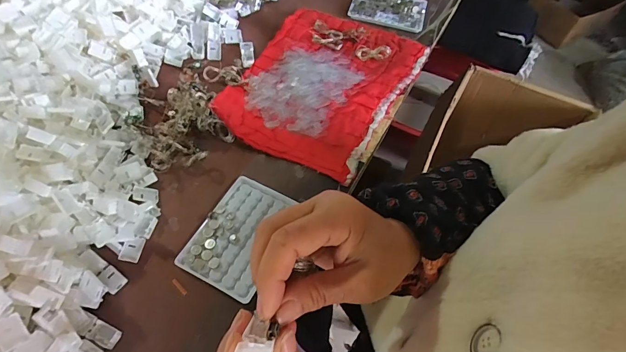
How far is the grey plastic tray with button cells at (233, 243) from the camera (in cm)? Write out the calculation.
Endpoints: (261, 184), (210, 285)
Actual size ≈ 12.9 cm
Size in pixels = sqrt((261 - 210)^2 + (285 - 184)^2) = 113 px
Focal length ≈ 360 px
Distance = focal length * actual size / size in pixels = 360 * 12.9 / 113 = 41.1 cm
